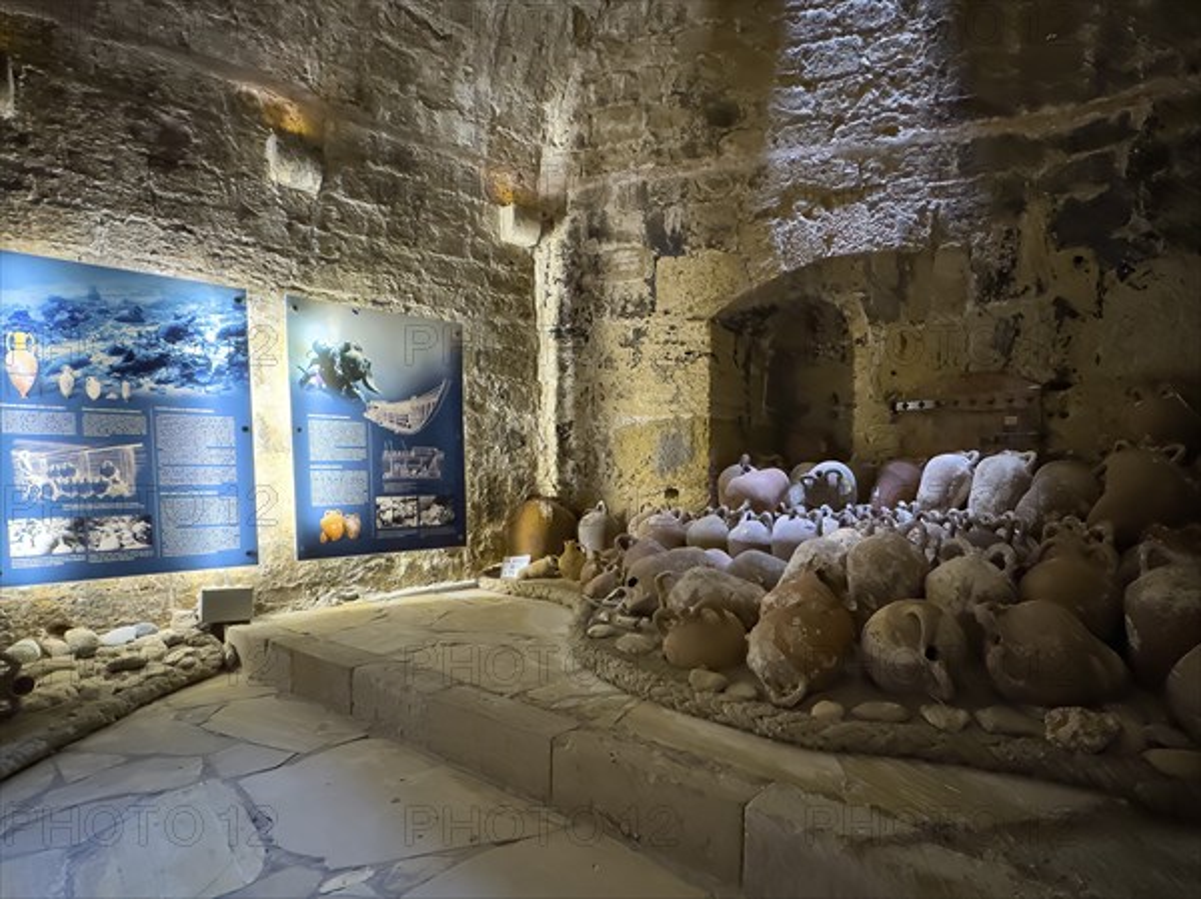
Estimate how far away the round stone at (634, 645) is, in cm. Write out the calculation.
Edges: (615, 642), (658, 645)
Real size ≈ 17.4 cm
Size in pixels = √((658 − 615)² + (645 − 642)²) = 43 px
Focal length ≈ 630 px
Distance from the camera = focal length × real size ÷ size in pixels = 630 × 17.4 ÷ 43 = 254.9 cm
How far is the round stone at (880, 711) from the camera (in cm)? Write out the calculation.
Edges: (850, 711), (910, 714)
Real size ≈ 17.3 cm
Size in pixels = √((910 − 850)² + (714 − 711)²) = 60 px
Distance from the camera = focal length × real size ÷ size in pixels = 630 × 17.3 ÷ 60 = 181.7 cm
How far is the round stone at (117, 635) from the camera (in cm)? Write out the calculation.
Edges: (99, 640), (136, 632)
Real size ≈ 18.5 cm
Size in pixels = √((136 − 99)² + (640 − 632)²) = 38 px
Distance from the camera = focal length × real size ÷ size in pixels = 630 × 18.5 ÷ 38 = 306.7 cm
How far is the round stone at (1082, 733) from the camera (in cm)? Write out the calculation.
Edges: (1043, 722), (1119, 736)
Real size ≈ 19.6 cm
Size in pixels = √((1119 − 1043)² + (736 − 722)²) = 77 px
Distance from the camera = focal length × real size ÷ size in pixels = 630 × 19.6 ÷ 77 = 160.4 cm
